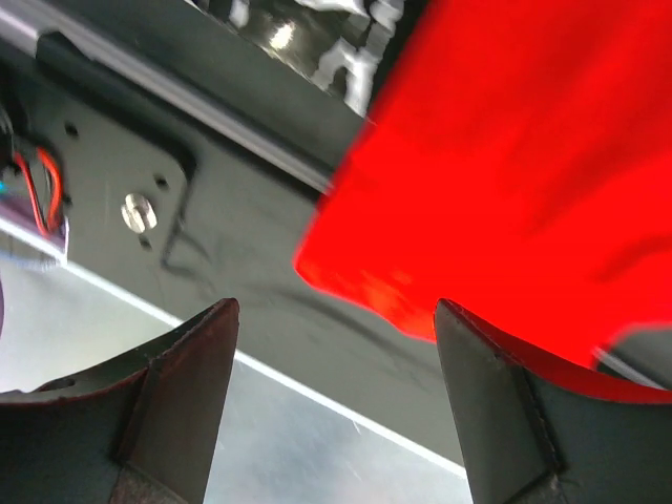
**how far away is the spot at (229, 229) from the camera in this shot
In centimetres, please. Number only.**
18.7

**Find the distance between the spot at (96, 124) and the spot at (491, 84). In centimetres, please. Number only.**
14.9

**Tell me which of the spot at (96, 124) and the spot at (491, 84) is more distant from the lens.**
spot at (96, 124)

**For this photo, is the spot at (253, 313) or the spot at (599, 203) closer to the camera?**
spot at (599, 203)

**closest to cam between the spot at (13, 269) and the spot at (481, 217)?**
spot at (481, 217)

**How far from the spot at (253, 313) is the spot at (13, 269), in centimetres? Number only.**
15.8

